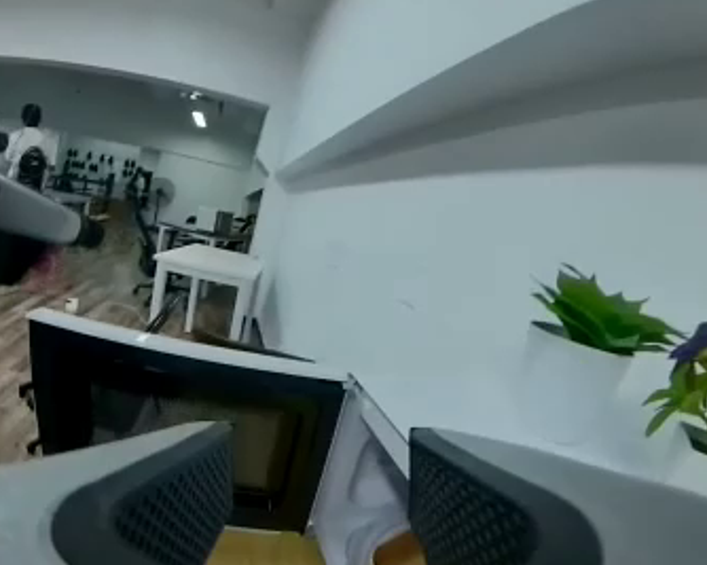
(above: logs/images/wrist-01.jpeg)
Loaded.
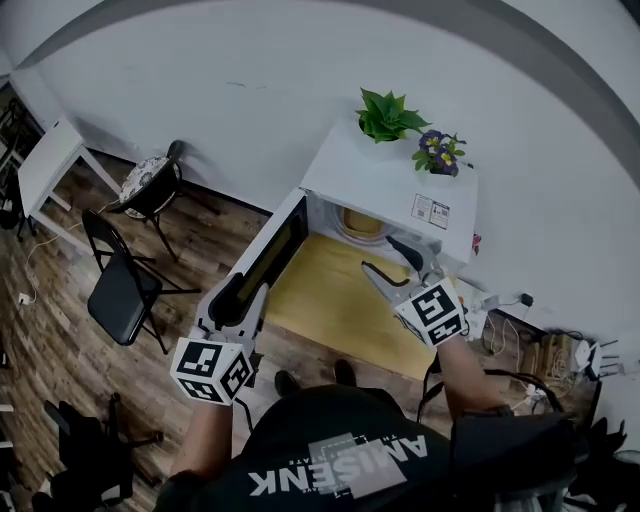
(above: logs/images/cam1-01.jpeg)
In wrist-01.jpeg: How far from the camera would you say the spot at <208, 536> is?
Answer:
2.9 in
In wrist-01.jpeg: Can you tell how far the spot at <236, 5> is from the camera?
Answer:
88.9 in
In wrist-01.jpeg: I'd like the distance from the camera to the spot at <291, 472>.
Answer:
13.9 in
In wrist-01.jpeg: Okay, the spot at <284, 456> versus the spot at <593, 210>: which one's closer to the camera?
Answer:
the spot at <284, 456>
